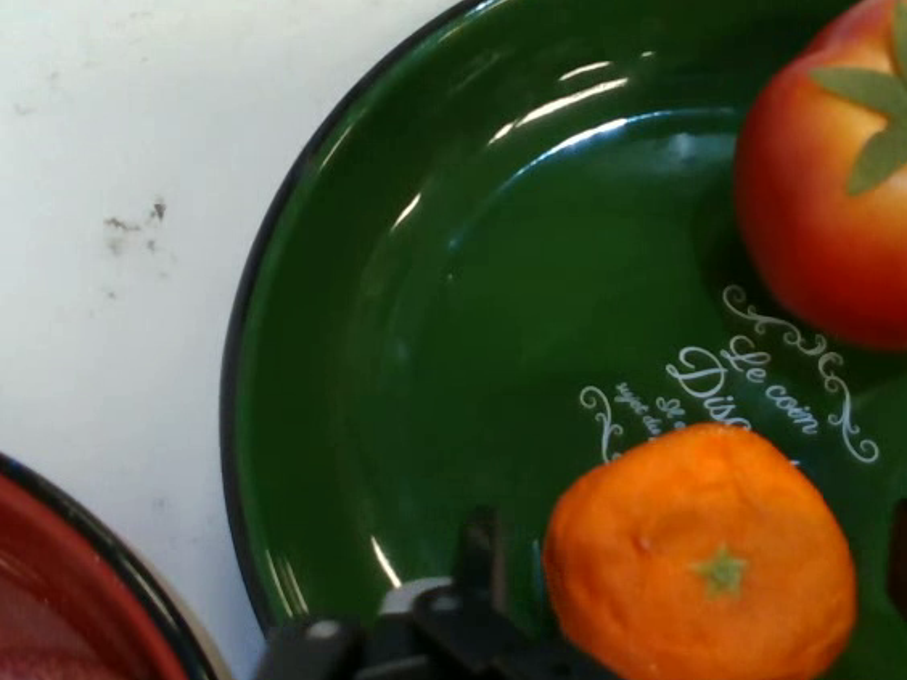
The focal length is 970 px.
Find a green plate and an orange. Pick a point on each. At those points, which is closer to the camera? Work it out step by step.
Green plate: pixel (499, 288), depth ≈ 25.1 cm
Orange: pixel (698, 563), depth ≈ 18.1 cm
Compare the depths: 18.1 < 25.1
Closer: orange
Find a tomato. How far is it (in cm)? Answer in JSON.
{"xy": [894, 266], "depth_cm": 19.2}
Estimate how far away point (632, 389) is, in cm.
24.2
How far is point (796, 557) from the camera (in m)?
0.182
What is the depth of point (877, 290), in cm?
19.7
